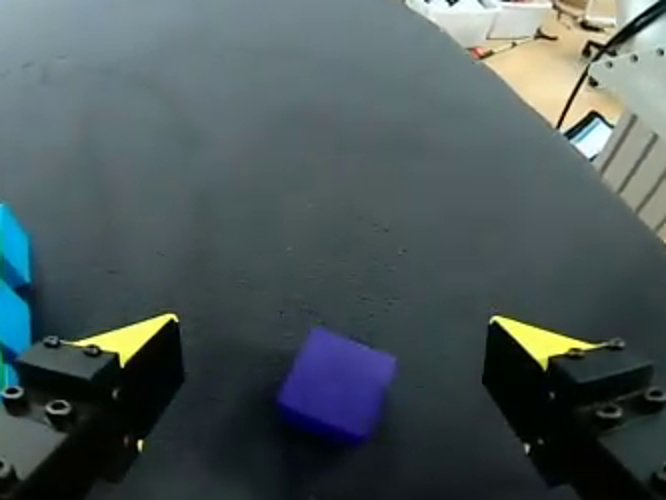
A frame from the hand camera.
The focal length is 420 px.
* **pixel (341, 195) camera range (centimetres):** 21.5
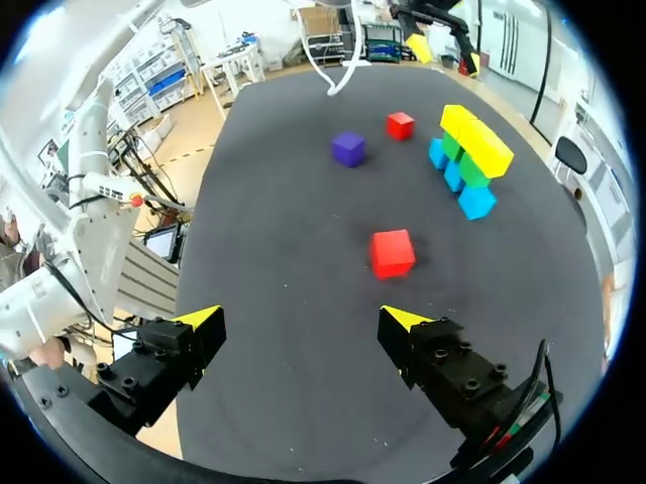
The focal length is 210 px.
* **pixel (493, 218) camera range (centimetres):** 18.3
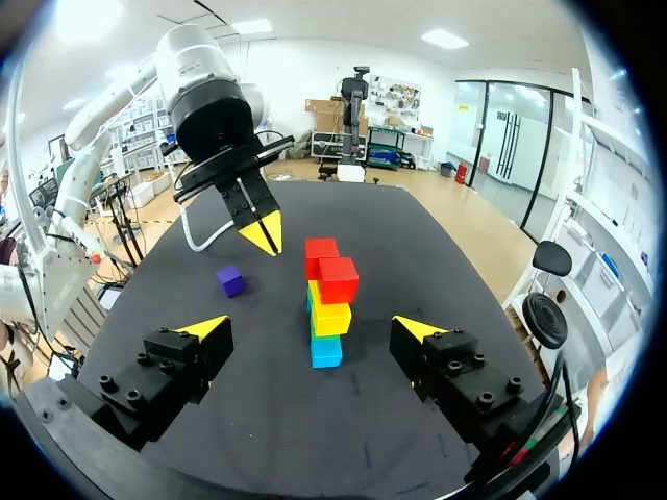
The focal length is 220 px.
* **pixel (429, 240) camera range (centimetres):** 45.7
